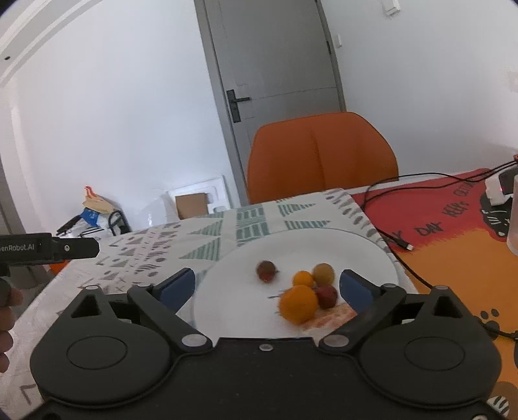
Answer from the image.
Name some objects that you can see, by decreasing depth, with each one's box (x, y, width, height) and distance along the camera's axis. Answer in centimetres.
1. brown cardboard box: [175, 193, 33, 27], 175.9 cm
2. grey door: [205, 0, 136, 174], 141.8 cm
3. orange chair: [247, 112, 152, 92], 75.4 cm
4. brown round fruit: [256, 261, 22, 22], 28.2 cm
5. white plate: [194, 228, 205, 115], 25.5 cm
6. brown round fruit: [312, 263, 23, 23], 25.1 cm
7. orange fruit: [292, 271, 22, 17], 25.1 cm
8. brown round fruit: [314, 286, 24, 24], 22.0 cm
9. orange fruit: [278, 285, 41, 40], 21.2 cm

